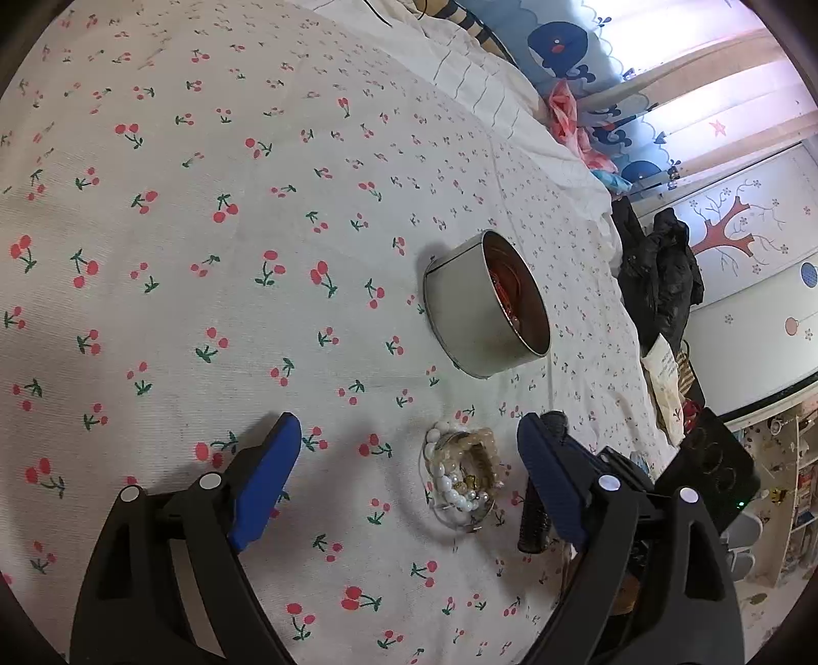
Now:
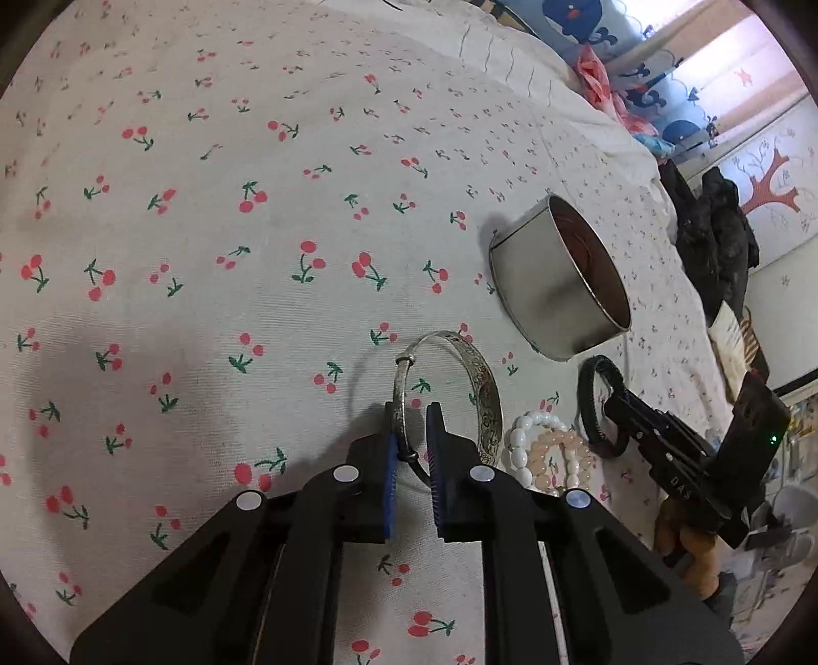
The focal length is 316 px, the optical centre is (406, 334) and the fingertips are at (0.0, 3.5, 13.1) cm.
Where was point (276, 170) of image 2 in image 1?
[248, 186]
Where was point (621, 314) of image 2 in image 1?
[540, 342]
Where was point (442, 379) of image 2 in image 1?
[374, 382]
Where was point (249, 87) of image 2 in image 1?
[233, 97]
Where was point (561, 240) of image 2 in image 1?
[488, 273]
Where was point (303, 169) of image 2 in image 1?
[271, 187]
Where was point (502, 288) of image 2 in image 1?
[431, 309]
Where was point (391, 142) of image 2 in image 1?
[351, 167]
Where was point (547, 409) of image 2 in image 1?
[462, 420]
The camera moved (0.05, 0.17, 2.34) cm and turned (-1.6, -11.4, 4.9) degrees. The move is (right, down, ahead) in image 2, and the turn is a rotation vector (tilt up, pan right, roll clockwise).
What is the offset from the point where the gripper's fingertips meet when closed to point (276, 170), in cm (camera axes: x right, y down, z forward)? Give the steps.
Match in image 1: (248, 186)
Lens distortion: too large to triangulate
Depth ≈ 12.3 cm
Right of the camera ≈ -6.0 cm
Down from the camera ≈ -7.6 cm
From the fingertips = (right, down, depth) − fingertips = (-6.0, -7.6, 12.3) − (0.0, 3.5, 13.1) = (-6.0, -11.1, -0.8) cm
Between the fingers? no
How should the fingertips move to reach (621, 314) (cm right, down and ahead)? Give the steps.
Match in image 1: (540, 342)
Lens distortion: too large to triangulate
Depth ≈ 18.3 cm
Right of the camera ≈ 14.9 cm
Down from the camera ≈ -1.3 cm
From the fingertips = (right, down, depth) − fingertips = (14.9, -1.3, 18.3) − (0.0, 3.5, 13.1) = (14.9, -4.8, 5.2) cm
Between the fingers? no
